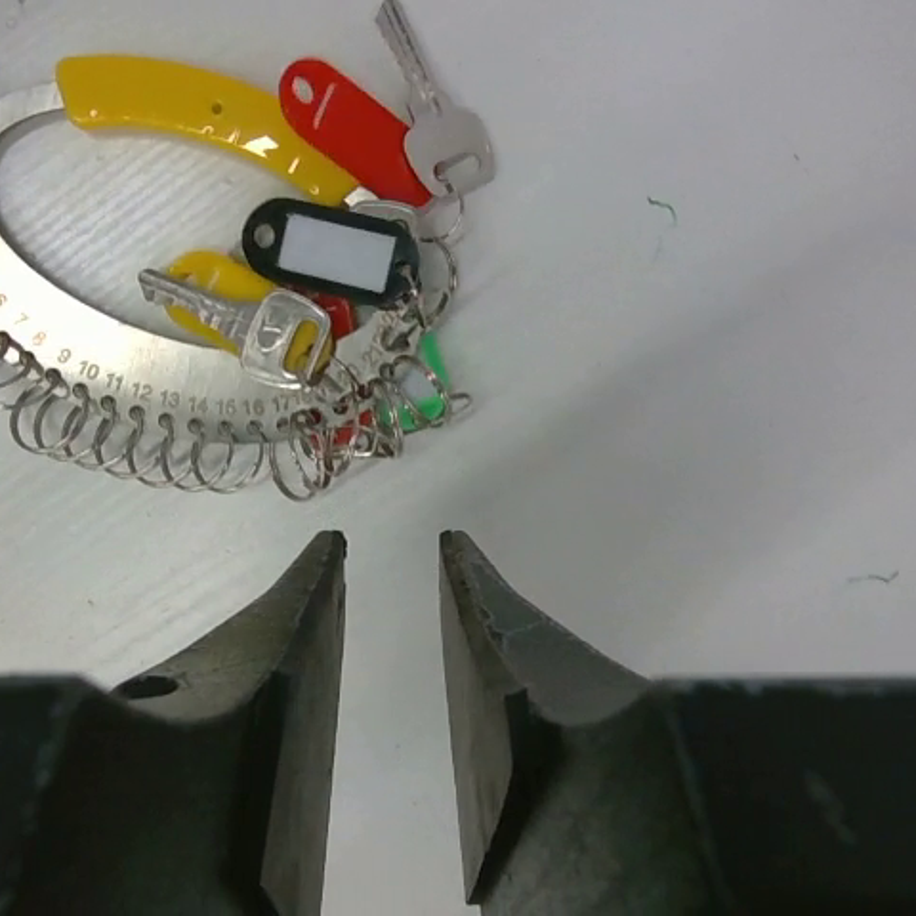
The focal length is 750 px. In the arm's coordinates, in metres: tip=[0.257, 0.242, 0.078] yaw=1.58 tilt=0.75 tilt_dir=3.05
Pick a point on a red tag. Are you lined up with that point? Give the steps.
Red tag: pixel (333, 113)
Where the gripper would land if lowered vertically: (373, 484)
Gap right in the image ≈ -0.011 m
Gap up in the image ≈ 0.098 m
Image right, in the arm's axes = (cos(yaw), sin(yaw)) = (cos(1.58), sin(1.58)) = (-0.009, 1.000)
Image up, in the arm's axes = (-sin(yaw), cos(yaw)) = (-1.000, -0.009)
Move = gap right × image right + gap up × image up = -0.011 × (-0.009, 1.000) + 0.098 × (-1.000, -0.009) = (-0.098, -0.012) m
Target = tip + move = (0.257, 0.242) + (-0.098, -0.012) = (0.159, 0.230) m
Distance to move = √((-0.098)² + (-0.012)²) = 0.099 m
Lined up (within 0.02 m)? 0.099 ≥ 0.02, so no
